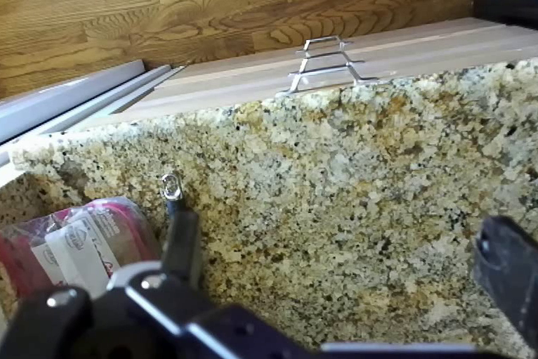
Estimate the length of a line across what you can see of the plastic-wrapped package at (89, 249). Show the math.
True size ≈ 17.2 cm
Edge pixels: (7, 275), (151, 231)
Size in the image = √((151 − 7)² + (275 − 231)²) = 151 px
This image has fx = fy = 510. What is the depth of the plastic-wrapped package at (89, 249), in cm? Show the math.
Depth = focal length × true size ÷ size in the image = 510 × 17.2 ÷ 151 = 58.1 cm
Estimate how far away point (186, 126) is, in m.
0.600
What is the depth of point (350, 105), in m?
0.568
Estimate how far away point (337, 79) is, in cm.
66.9
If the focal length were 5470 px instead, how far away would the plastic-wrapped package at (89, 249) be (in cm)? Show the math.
Depth = focal length × true size ÷ size in the image = 5470 × 17.2 ÷ 151 = 623.1 cm
